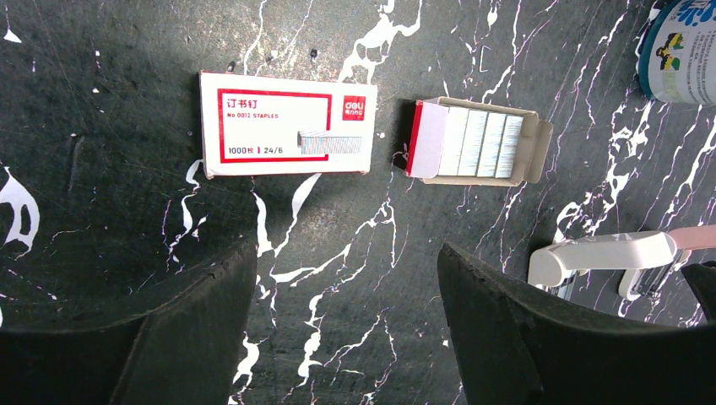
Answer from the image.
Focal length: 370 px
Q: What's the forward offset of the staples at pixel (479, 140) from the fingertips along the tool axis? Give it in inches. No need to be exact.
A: roughly 3 inches
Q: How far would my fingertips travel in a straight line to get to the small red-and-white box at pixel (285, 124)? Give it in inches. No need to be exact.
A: roughly 2 inches
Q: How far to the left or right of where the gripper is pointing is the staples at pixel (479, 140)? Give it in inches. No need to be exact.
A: right 3 inches
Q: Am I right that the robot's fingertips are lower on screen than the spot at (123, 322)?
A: no
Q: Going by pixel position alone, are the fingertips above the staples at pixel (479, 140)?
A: no
